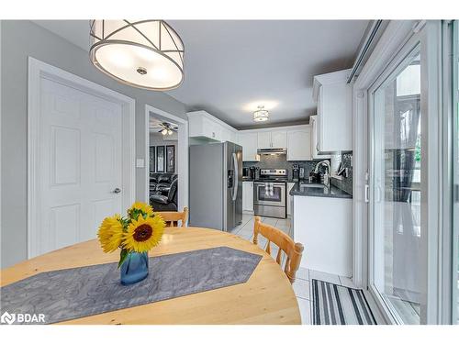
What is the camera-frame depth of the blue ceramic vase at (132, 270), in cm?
71.0
